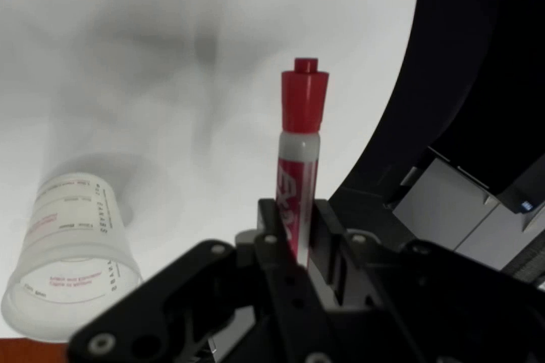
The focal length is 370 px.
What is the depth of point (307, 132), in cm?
14.7
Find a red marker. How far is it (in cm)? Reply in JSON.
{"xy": [304, 79], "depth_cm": 13.7}
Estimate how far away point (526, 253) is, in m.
1.16
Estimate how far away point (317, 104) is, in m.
0.14
